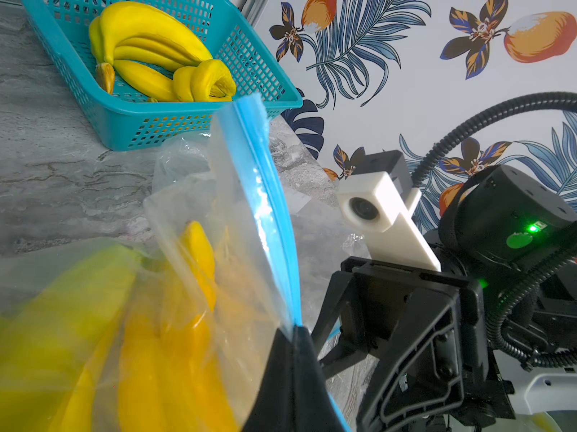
In the comparison between the spot at <294, 256> and the spot at <35, 225>, the closer to the camera is the spot at <294, 256>.
In camera coordinates, the spot at <420, 258> has a depth of 0.172 metres.
The spot at <567, 132> appears at a camera distance of 0.411 metres.
From the lens, the spot at <178, 23> is about 0.348 metres away.
In the real scene, the spot at <567, 132> and the spot at <294, 256> are separated by 0.612 metres, point to point.
The spot at <286, 59> sits 0.621 metres from the camera.
The z-distance from the camera to the spot at <312, 91> is 0.619 metres.
